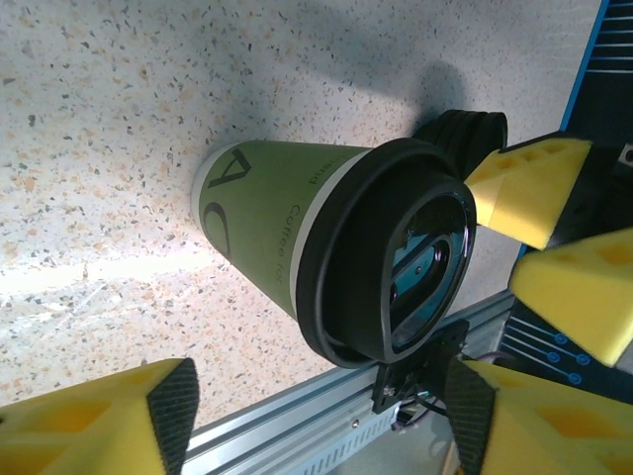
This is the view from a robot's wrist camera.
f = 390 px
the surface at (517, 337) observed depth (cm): 69.8
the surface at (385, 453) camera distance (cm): 50.3
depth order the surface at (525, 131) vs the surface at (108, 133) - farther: surface at (525, 131)
